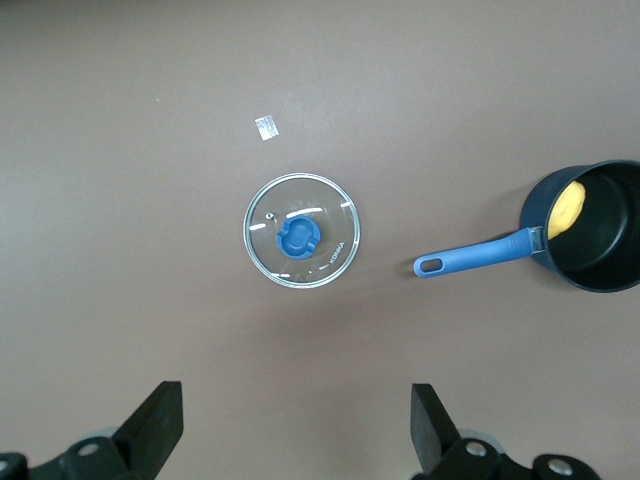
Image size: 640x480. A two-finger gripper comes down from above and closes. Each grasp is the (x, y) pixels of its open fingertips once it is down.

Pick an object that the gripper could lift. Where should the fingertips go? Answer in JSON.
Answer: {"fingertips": [[276, 222], [323, 246]]}

